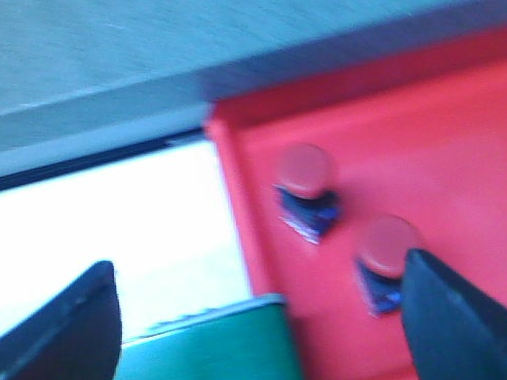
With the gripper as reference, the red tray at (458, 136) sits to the right.
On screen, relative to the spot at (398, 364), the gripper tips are higher.
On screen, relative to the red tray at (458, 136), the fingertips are lower.
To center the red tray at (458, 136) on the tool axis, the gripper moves 163 mm right and 62 mm down.
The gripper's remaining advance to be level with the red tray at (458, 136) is 304 mm.
